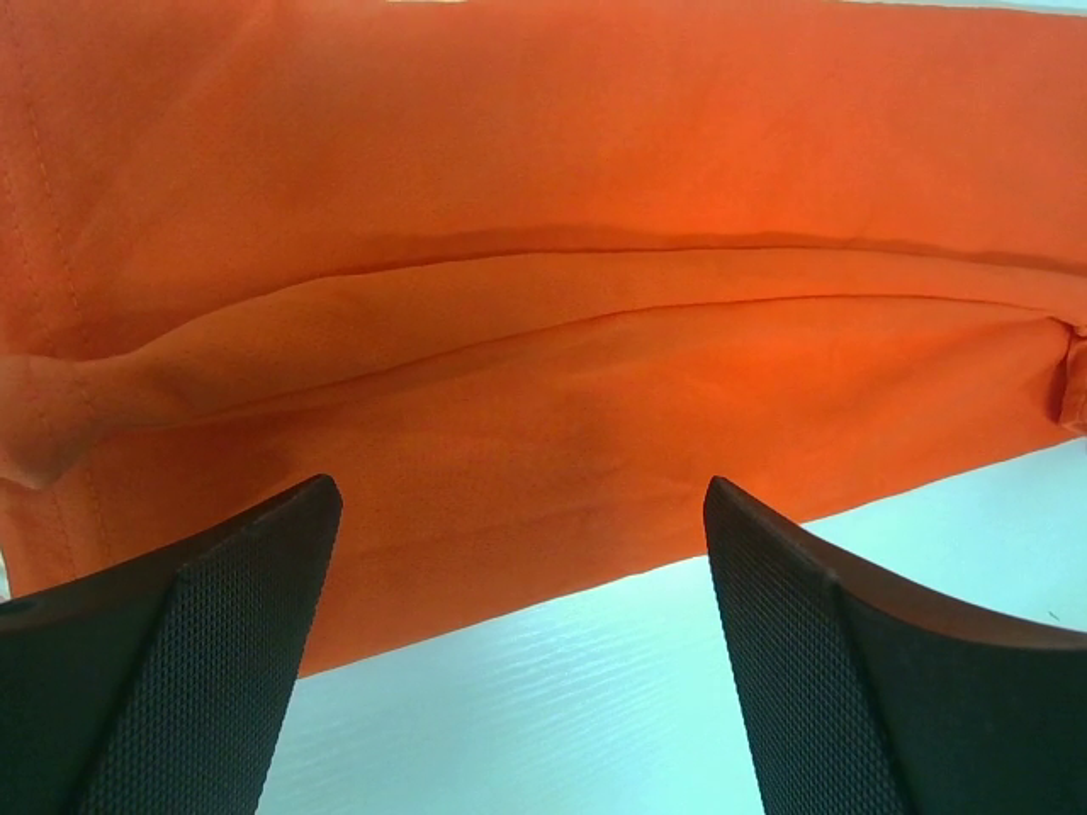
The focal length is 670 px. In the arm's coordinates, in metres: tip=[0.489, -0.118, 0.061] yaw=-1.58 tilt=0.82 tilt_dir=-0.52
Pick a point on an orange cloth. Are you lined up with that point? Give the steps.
Orange cloth: pixel (522, 267)
Spot straight below the gripper: (459, 452)
Offset right in the picture ≈ 0.019 m
Offset up in the picture ≈ 0.049 m
Picture right, in the arm's axes = (cos(yaw), sin(yaw)) = (cos(-1.58), sin(-1.58)) = (-0.009, -1.000)
Picture up, in the arm's axes = (-sin(yaw), cos(yaw)) = (1.000, -0.009)
Move = offset right * picture right + offset up * picture up = 0.019 * (-0.009, -1.000) + 0.049 * (1.000, -0.009) = (0.049, -0.019) m
Target = tip + move = (0.489, -0.118) + (0.049, -0.019) = (0.538, -0.137) m
Length of the move = sqrt(0.049^2 + (-0.019)^2) = 0.053 m
Lined up (within 0.02 m)? 0.053 >= 0.02, so no
